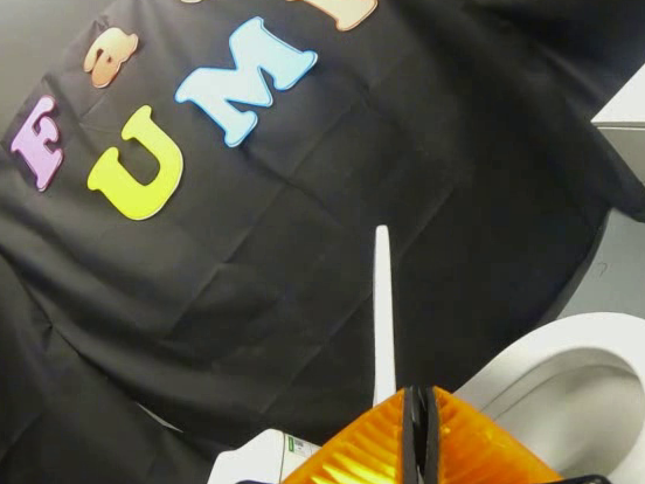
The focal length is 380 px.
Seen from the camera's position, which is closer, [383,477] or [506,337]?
[383,477]

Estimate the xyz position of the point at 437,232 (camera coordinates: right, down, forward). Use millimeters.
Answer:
(314, -31, 1018)

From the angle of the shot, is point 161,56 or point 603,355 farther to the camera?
point 161,56

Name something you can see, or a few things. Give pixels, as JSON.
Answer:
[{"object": "toilet lid", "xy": [381, 316]}, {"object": "open bowl", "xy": [602, 393]}]

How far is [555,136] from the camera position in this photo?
953 mm

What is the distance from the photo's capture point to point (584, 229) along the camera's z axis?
3.331 feet

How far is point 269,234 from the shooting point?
1018 mm

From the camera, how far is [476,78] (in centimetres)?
97.6

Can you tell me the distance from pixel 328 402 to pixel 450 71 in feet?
3.85

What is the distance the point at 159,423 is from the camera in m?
0.98

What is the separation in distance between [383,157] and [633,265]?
2.654 ft

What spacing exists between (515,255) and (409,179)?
411mm

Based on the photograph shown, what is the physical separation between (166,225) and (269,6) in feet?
2.67

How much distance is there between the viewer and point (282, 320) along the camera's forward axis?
1023 millimetres

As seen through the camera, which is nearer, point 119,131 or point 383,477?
point 383,477

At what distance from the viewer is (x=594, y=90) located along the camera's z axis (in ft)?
2.43

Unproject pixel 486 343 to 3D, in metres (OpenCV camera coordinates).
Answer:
(0.475, 0.356, 1.034)

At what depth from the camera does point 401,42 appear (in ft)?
3.26
